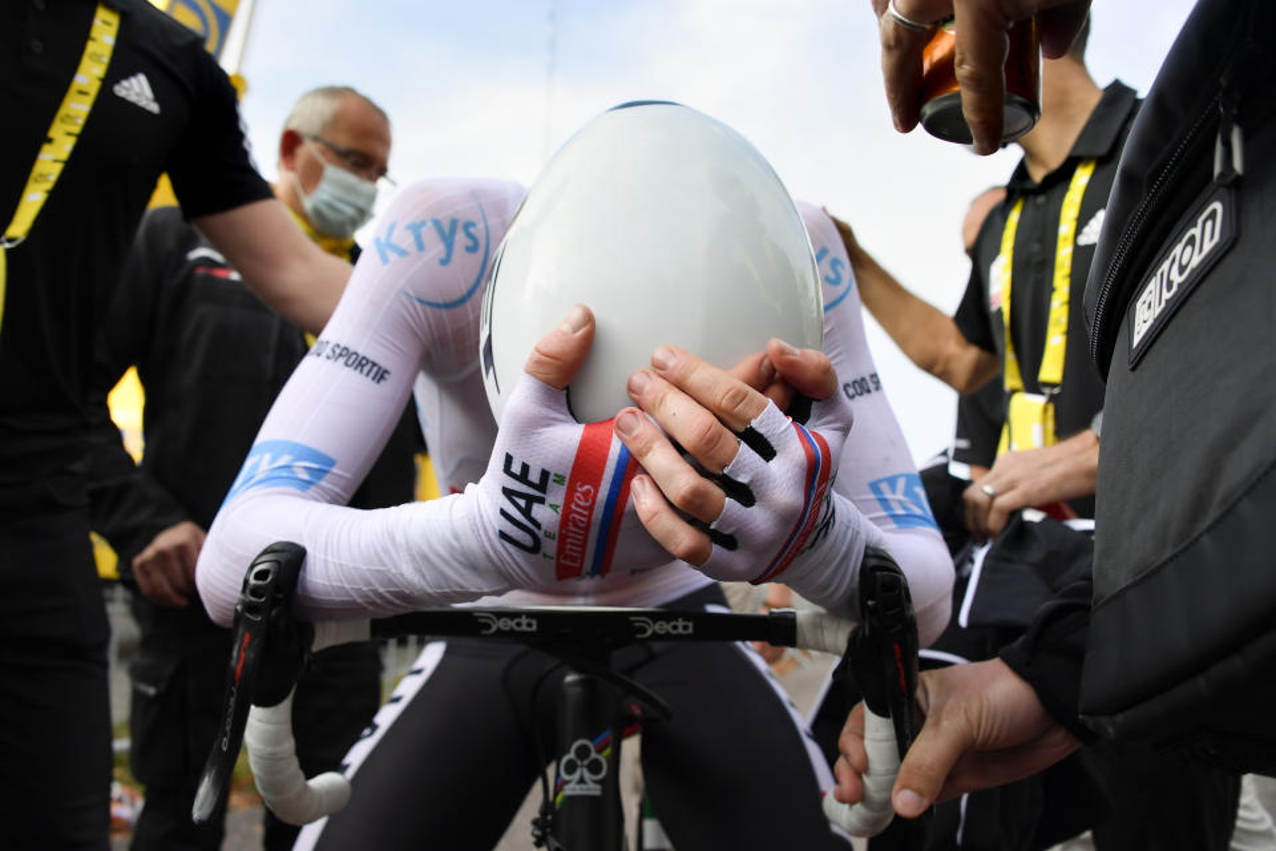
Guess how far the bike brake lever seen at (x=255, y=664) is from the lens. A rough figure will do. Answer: 0.8 m
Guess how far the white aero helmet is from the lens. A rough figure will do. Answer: 0.8 m
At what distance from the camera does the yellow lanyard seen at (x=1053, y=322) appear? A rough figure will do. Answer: 1.5 m
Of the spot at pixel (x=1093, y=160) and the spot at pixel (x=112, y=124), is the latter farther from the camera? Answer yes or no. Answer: No
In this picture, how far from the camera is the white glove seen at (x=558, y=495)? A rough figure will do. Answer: 0.7 m
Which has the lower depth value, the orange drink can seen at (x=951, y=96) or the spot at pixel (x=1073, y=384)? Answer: The orange drink can seen at (x=951, y=96)
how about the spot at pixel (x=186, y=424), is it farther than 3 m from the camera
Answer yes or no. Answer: No
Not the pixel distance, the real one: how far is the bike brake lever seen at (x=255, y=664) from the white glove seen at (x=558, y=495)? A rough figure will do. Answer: 0.2 m
